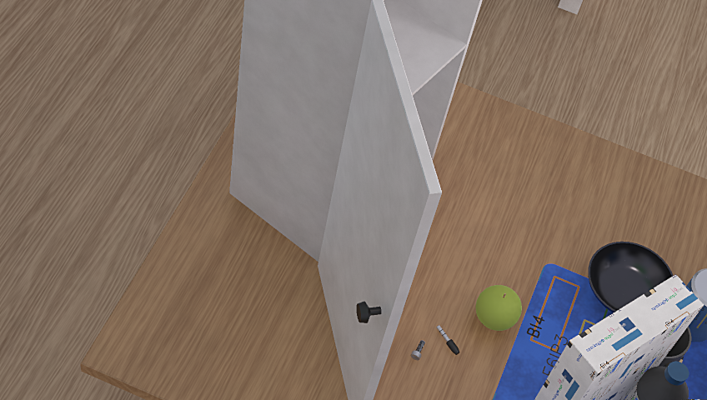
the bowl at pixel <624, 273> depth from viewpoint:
1.9 m.
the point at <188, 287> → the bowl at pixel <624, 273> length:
0.7 m.
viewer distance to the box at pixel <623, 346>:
1.5 m.
